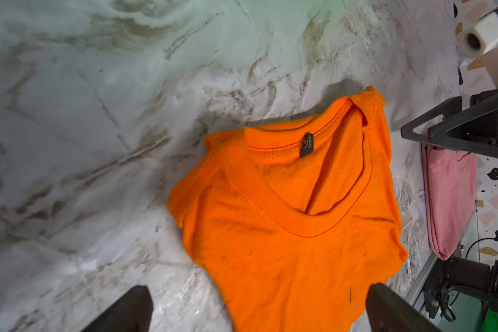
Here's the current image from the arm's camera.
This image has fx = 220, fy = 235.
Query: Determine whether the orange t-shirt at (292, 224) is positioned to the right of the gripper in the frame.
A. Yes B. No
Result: A. Yes
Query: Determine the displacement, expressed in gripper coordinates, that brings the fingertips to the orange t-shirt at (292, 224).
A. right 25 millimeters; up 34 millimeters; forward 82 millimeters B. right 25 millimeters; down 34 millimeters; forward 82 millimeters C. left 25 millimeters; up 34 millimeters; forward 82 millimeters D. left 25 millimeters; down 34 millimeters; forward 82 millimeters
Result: B. right 25 millimeters; down 34 millimeters; forward 82 millimeters
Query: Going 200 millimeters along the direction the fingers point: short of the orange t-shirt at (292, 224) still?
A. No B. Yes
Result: A. No
